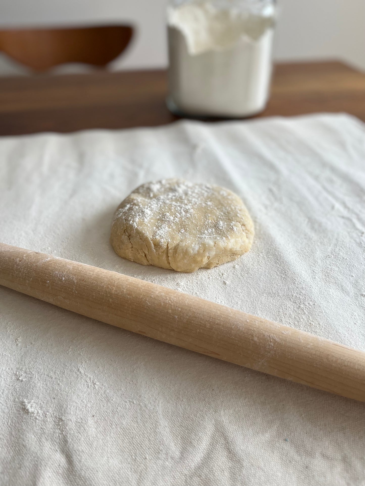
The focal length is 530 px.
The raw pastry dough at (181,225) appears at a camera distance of 49.4 centimetres.
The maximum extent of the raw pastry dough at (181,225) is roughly 13.0 centimetres.
